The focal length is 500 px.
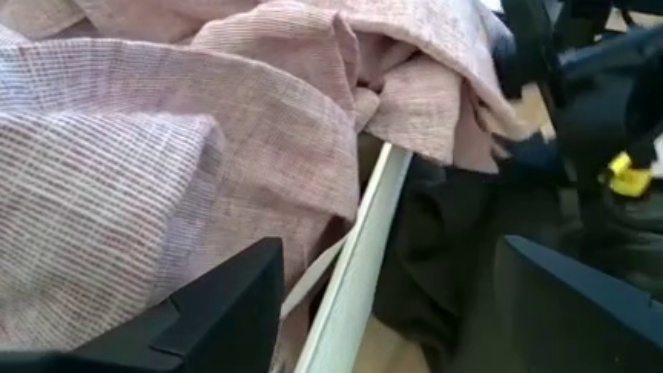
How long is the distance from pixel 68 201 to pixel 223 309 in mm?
83

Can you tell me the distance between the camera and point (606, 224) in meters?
0.31

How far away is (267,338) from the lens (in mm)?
93

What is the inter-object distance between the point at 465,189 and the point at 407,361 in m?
0.14

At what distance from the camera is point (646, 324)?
0.07 meters

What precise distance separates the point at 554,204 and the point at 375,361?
7.09 inches

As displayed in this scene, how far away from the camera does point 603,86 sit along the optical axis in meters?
0.27

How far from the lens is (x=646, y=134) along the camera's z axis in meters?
0.26

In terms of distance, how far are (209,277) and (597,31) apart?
64.3 centimetres

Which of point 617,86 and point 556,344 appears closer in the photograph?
point 556,344

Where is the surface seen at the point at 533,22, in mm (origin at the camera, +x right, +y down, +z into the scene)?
(108, -88, 264)

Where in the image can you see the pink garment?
(148, 99)

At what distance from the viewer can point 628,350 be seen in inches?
2.49

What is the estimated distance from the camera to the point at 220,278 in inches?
3.30

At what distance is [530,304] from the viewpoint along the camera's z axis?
0.09 meters

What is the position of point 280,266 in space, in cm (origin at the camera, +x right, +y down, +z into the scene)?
(-1.1, 1.6, 10.2)
